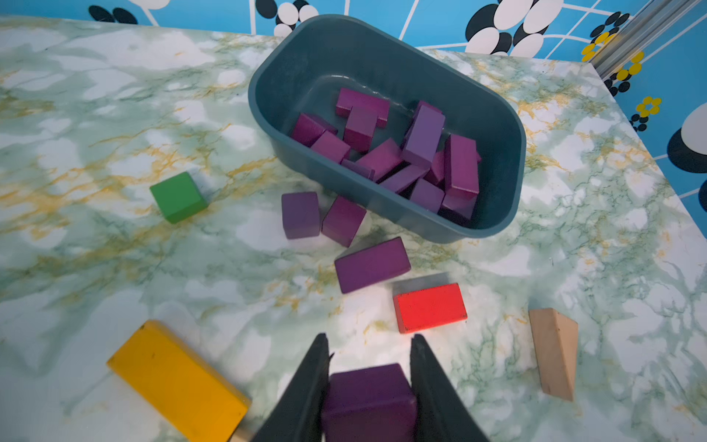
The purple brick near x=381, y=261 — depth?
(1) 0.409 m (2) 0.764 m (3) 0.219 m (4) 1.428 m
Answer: 3
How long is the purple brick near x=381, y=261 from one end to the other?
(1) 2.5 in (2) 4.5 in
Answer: 1
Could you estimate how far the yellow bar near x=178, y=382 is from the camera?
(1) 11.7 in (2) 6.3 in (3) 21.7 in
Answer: 2
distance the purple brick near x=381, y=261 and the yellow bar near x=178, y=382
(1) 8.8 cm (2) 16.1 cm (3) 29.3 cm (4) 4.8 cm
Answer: 2
